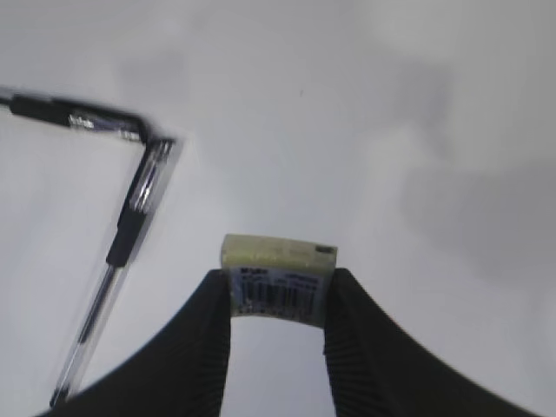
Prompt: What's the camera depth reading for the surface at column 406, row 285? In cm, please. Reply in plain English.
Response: The distance from the camera to the surface at column 406, row 285 is 21.5 cm.

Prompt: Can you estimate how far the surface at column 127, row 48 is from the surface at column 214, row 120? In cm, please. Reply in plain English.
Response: As the crow flies, the surface at column 214, row 120 to the surface at column 127, row 48 is 5.5 cm.

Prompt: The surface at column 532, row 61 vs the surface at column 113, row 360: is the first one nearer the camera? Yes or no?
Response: yes

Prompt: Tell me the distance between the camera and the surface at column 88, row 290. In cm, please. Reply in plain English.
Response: Looking through the camera, the surface at column 88, row 290 is about 22.8 cm away.

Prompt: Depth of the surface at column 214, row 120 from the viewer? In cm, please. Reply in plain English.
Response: The surface at column 214, row 120 has a depth from the camera of 21.3 cm.

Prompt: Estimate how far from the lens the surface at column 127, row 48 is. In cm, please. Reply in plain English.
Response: The surface at column 127, row 48 appears at a camera distance of 21.1 cm.

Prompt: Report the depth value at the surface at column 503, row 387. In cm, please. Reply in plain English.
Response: The surface at column 503, row 387 sits 21.7 cm from the camera.

